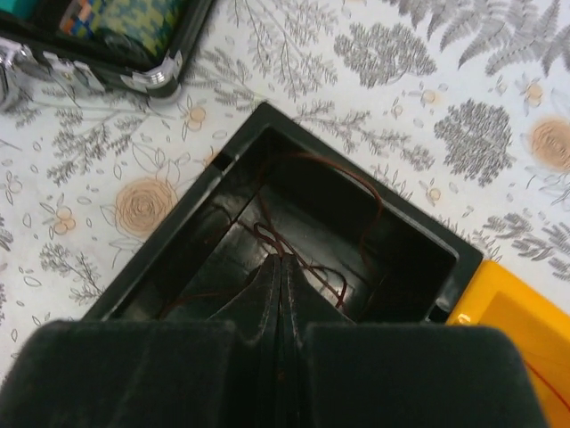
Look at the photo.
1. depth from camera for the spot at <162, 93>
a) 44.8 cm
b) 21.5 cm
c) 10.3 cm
b
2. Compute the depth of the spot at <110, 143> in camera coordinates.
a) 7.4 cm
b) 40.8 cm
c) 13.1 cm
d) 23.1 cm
d
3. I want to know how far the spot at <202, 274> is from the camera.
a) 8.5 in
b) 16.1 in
a
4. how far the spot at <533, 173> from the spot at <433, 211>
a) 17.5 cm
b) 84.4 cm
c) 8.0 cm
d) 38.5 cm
c
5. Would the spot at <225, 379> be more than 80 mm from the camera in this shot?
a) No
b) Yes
a
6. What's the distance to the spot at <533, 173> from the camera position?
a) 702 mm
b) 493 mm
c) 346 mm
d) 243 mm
d
